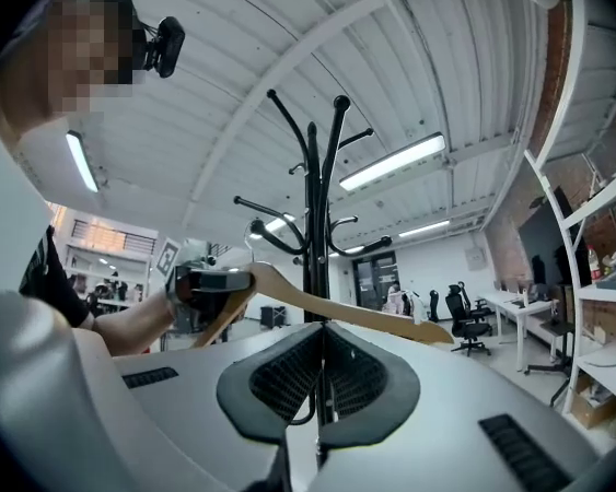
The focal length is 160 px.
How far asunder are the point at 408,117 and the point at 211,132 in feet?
6.737

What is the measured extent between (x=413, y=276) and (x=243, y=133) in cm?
505.4

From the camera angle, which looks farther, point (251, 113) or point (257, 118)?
point (257, 118)

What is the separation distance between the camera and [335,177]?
223.4 cm

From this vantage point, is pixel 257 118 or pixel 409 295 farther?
pixel 409 295

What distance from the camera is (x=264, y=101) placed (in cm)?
117.0

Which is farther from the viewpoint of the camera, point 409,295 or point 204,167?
point 409,295

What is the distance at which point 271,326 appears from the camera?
458.0cm

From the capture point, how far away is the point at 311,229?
0.290 metres

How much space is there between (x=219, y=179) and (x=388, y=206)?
3.025 metres

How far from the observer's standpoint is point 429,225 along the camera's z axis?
2995 mm

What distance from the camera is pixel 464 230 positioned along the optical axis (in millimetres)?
3321

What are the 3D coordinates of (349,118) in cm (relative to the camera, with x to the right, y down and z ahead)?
(39.2, -126.7, 135.3)

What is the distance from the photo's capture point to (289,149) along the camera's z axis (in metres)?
1.737

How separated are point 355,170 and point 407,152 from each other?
880 millimetres

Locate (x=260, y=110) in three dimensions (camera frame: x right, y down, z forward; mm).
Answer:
(-461, -1257, 1264)

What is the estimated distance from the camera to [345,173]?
7.044 feet

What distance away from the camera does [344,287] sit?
4583mm

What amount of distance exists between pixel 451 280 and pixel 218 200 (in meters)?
5.760

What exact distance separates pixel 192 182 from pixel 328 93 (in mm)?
2201

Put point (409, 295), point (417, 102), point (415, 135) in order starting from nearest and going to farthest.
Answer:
point (417, 102) < point (415, 135) < point (409, 295)

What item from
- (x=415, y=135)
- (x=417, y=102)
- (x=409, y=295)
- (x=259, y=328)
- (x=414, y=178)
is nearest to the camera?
(x=417, y=102)

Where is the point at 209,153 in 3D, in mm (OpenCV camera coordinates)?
(-1204, -1104, 1692)
